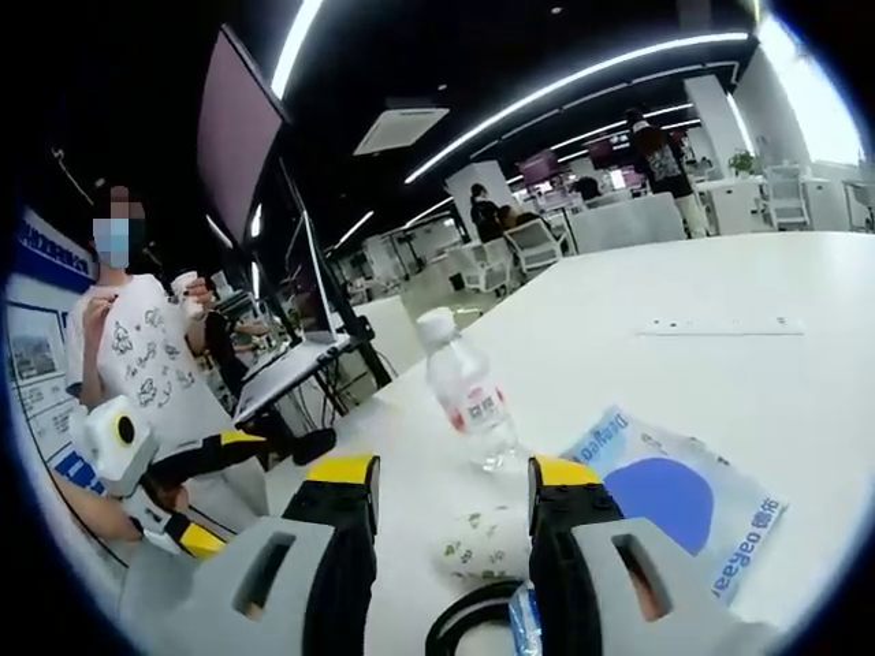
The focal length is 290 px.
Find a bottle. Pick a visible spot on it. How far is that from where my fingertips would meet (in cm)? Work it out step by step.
Where the fingertips would meet: pixel (475, 449), depth: about 12.8 cm
Bottle: pixel (466, 390), depth: about 24.6 cm
Forward = object depth - fingertip depth = 24.6 - 12.8 = 11.8 cm
Right of the fingertips: about 0.2 cm
Down from the fingertips: about -0.5 cm
Total distance = sqrt(forward^2 + right^2 + down^2) = sqrt(11.8^2 + 0.2^2 + (-0.5)^2) = 11.8 cm
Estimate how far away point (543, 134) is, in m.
4.517
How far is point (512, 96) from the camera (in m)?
2.919
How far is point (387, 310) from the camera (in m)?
2.022
